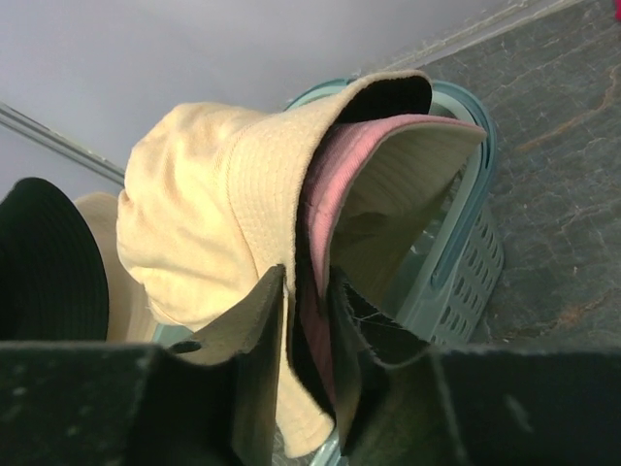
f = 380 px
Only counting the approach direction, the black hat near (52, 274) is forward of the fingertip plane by 10.9 cm.
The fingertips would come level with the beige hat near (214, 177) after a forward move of 4.7 cm.
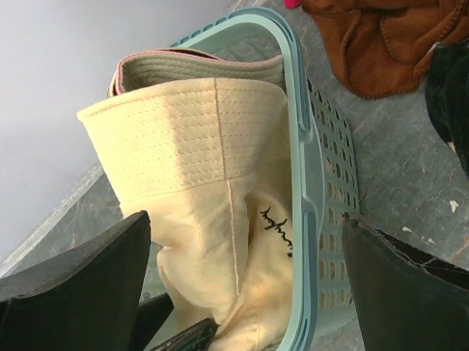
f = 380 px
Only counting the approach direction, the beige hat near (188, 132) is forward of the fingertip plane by 7.2 cm.
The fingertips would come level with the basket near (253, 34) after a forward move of 21.4 cm.
